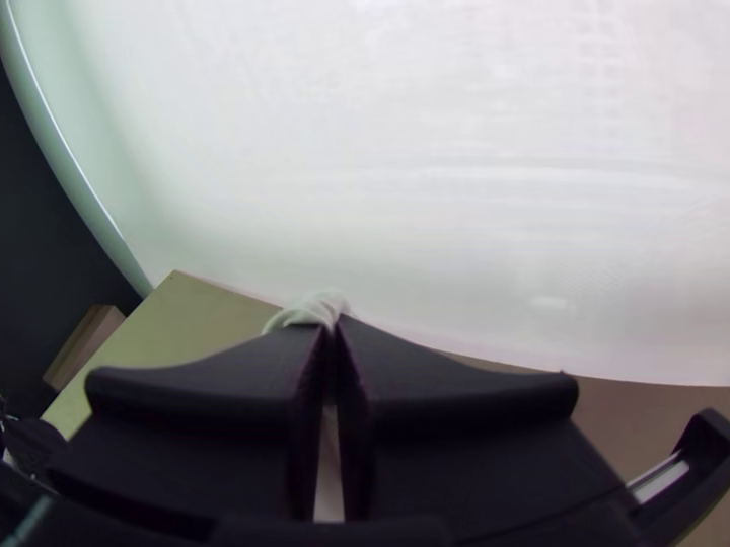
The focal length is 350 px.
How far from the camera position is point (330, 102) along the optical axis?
1.028 ft

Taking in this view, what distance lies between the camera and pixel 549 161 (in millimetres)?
258

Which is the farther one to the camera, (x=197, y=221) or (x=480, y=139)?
(x=197, y=221)

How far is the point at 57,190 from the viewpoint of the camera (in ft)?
3.650

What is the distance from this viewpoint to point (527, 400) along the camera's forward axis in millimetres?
40

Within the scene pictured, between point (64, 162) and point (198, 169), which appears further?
point (64, 162)

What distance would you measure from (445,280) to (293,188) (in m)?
0.220

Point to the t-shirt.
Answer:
(307,308)

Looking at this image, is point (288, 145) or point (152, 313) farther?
point (152, 313)

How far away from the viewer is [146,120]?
1.524ft

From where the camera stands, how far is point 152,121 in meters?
0.458

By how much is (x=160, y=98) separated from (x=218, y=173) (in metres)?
0.155

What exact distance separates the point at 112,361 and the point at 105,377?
0.804 meters

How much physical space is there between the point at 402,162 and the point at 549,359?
1.021 ft

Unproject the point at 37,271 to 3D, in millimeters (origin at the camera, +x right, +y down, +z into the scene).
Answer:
(-1489, 55, 1070)

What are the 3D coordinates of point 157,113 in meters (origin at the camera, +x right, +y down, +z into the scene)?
(-0.328, -0.249, 0.440)

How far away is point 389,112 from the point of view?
0.296m

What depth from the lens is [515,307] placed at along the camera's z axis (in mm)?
392
